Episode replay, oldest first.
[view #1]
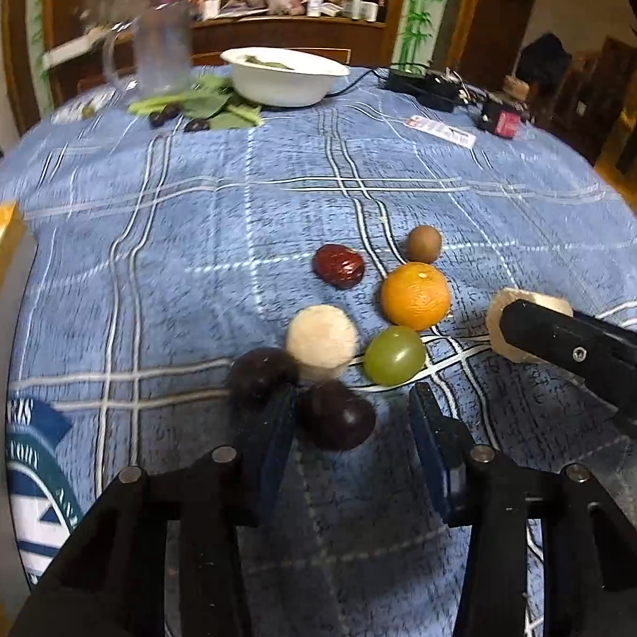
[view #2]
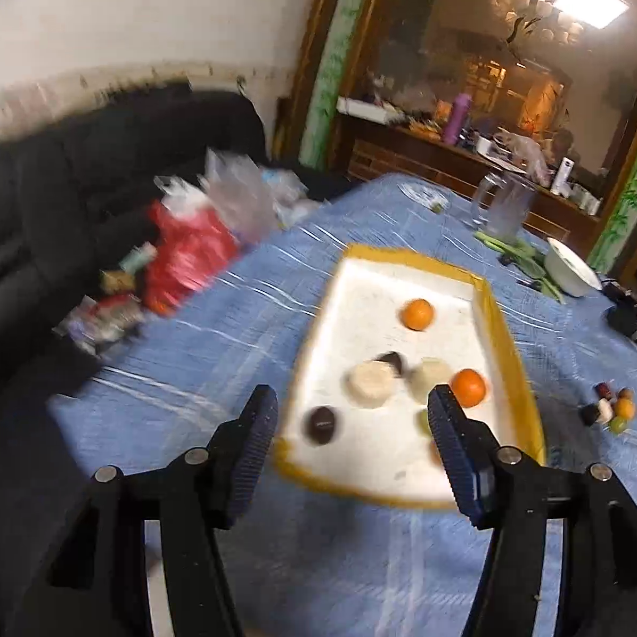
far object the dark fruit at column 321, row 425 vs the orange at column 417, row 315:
orange
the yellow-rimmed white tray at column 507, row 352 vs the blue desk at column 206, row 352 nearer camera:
blue desk
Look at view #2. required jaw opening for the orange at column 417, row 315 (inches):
1.4
